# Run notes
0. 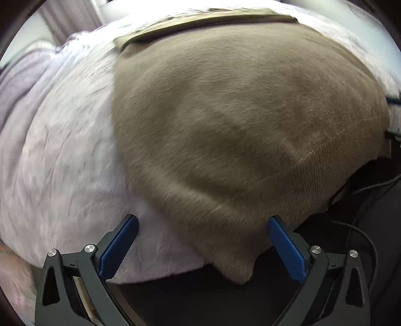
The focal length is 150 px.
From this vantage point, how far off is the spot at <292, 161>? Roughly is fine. 9cm
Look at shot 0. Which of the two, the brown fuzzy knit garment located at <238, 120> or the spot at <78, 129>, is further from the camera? The spot at <78, 129>
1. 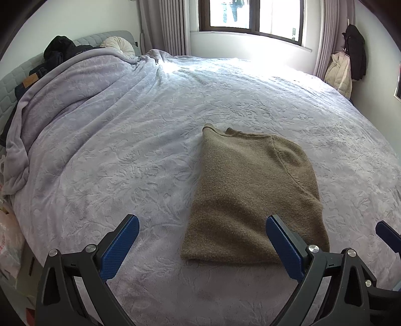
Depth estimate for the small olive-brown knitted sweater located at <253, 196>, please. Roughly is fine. 20cm
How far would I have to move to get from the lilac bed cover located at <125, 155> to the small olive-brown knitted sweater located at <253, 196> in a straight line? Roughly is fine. 29cm
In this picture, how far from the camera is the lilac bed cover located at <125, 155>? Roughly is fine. 33cm
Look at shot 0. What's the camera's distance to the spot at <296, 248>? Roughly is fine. 6cm
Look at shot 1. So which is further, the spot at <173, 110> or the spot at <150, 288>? The spot at <173, 110>
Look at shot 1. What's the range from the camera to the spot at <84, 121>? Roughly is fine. 40cm
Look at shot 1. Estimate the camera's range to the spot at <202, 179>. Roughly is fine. 23cm
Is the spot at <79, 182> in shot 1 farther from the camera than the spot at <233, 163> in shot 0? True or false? True
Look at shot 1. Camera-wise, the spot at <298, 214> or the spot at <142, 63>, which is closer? The spot at <298, 214>
